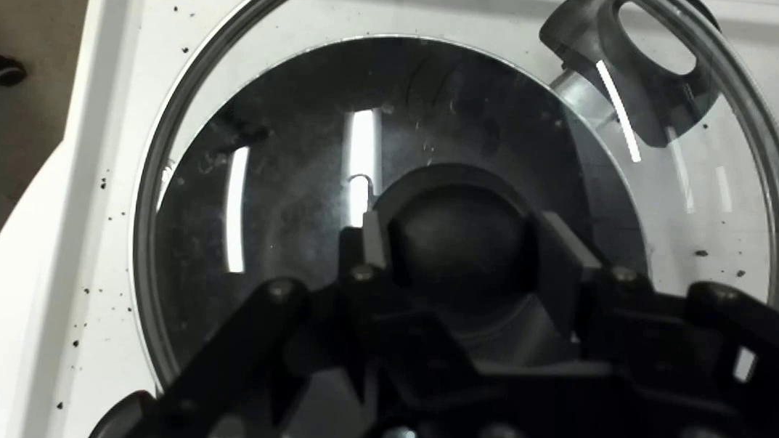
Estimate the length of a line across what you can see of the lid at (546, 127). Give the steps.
True size ≈ 23.8 cm
Opposite edges: (143, 170), (764, 104)
Apparent size = √((764 - 143)² + (170 - 104)²) = 624 px
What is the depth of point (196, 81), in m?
0.219
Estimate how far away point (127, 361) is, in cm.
39.0
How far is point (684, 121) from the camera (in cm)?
24.6
